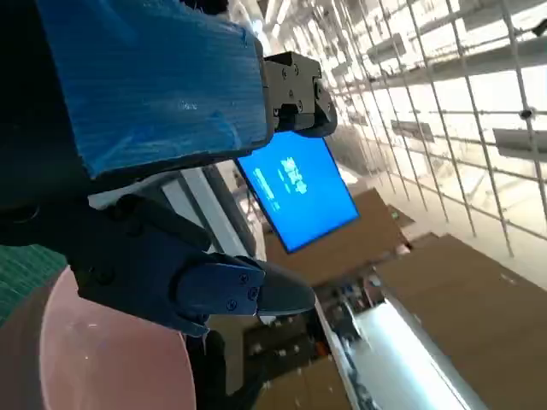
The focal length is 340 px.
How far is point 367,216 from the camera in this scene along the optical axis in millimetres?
4273

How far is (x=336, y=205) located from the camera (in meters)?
1.347

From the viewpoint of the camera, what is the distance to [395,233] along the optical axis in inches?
160.45

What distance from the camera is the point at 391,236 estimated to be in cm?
405.9

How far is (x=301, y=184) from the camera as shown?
1314 millimetres

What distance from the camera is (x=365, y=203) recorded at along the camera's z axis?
14.418 feet

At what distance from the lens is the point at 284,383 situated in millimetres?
2361
